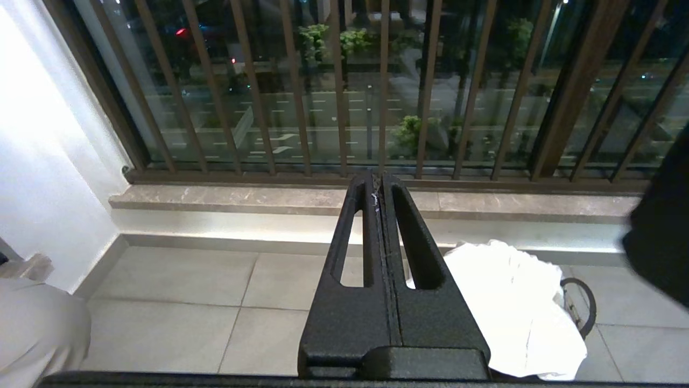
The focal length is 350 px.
which farther the spot at pixel column 431, row 28 or the spot at pixel column 281, row 87: the spot at pixel column 281, row 87
the spot at pixel column 468, row 147 distance to camera: 115.8 cm
depth at the spot at pixel column 220, row 361: 111.0 cm
the spot at pixel column 96, row 80 depth value: 110.7 cm
distance from the spot at pixel column 385, row 104 to the spot at pixel column 220, row 361: 95.4 cm
